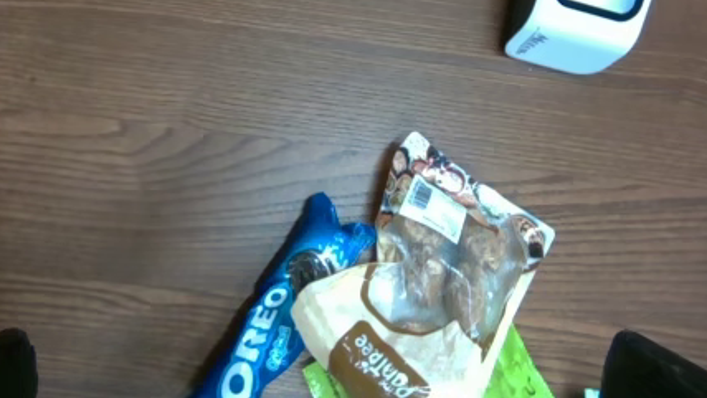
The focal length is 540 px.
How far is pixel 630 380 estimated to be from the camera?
8.5cm

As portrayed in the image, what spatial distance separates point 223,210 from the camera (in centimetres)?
41.3

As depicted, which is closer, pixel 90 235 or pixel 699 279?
pixel 90 235

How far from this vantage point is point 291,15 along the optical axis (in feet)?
1.431

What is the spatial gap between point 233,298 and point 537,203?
10.38 inches

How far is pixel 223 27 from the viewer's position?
42.4 cm

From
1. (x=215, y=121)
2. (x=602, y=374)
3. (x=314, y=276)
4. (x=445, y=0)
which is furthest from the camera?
(x=445, y=0)

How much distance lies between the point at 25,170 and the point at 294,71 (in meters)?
0.221

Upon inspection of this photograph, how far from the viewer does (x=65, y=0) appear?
40.0 cm

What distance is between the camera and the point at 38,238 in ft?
1.258

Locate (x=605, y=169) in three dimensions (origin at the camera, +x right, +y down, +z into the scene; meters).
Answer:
(0.218, -0.027, 0.483)

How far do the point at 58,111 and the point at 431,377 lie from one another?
1.113 feet

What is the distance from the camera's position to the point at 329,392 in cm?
39.2

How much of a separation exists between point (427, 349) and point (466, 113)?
19.7 cm

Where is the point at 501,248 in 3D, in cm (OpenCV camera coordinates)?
(11.2, 3.8, 42.4)

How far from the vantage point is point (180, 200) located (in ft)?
1.335

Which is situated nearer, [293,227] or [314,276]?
[314,276]

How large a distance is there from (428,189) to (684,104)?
26.9 cm

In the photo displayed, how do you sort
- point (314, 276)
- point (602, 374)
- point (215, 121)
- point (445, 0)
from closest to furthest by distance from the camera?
1. point (602, 374)
2. point (314, 276)
3. point (215, 121)
4. point (445, 0)

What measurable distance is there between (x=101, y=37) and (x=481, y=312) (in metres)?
0.358

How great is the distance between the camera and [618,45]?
43.0 cm

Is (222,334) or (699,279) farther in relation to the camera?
(699,279)

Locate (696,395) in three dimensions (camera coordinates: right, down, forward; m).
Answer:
(0.043, 0.025, 0.073)
